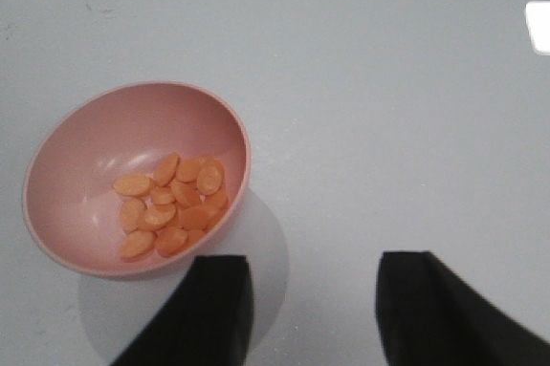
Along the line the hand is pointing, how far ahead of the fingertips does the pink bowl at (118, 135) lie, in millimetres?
217 mm along the approach axis.
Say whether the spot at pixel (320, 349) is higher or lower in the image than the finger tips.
In the image, the spot at pixel (320, 349) appears lower than the finger tips.
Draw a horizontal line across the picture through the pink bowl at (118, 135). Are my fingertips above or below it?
In the picture, the fingertips are below the pink bowl at (118, 135).
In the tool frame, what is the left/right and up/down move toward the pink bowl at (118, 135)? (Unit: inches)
It's 5.3 in to the left and 1.1 in down.
